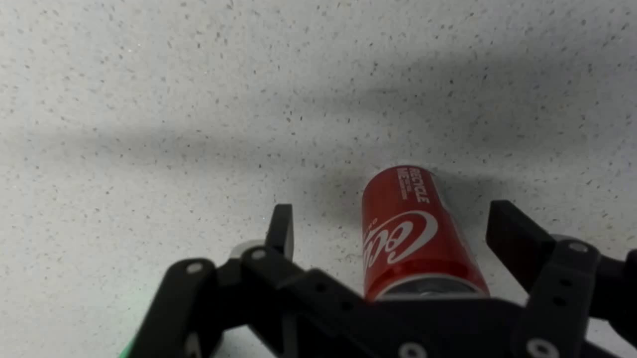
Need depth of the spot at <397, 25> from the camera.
20 cm.
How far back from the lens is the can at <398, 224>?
18 cm.
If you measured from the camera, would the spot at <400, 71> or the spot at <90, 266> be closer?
The spot at <400, 71>.
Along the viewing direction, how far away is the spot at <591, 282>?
9 cm.
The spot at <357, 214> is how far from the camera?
26 cm.
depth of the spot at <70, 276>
31 cm.
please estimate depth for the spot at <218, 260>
29 cm.
